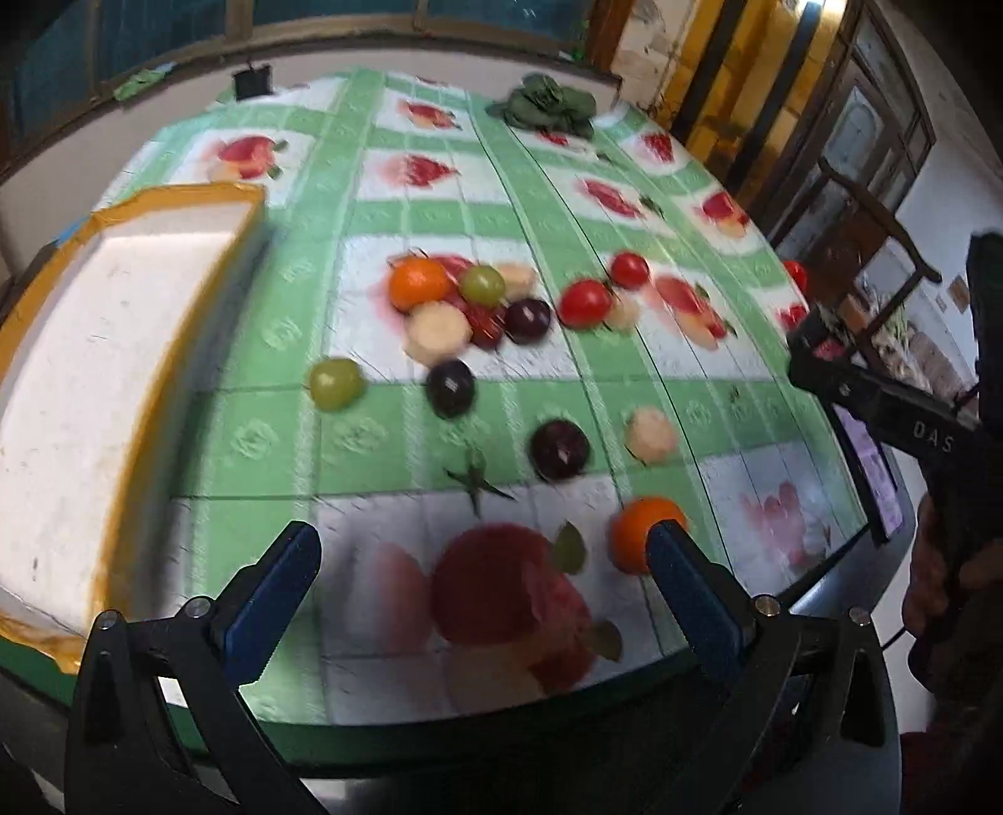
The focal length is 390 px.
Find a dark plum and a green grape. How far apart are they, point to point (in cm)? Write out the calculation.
Dark plum: pixel (528, 320), depth ≈ 20.4 cm
Green grape: pixel (483, 285), depth ≈ 21.5 cm
Offset in the image plane ≈ 3.4 cm
Depth offset = 21.5 − 20.4 = 1.1 cm
Distance = √(offset in the image plane² + depth offset²) = √(3.4² + 1.1²) = 3.6 cm
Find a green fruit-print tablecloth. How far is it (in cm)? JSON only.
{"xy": [565, 389], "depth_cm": 20.9}
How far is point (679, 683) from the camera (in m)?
0.128
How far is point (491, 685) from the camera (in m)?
0.123
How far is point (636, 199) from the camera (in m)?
0.398
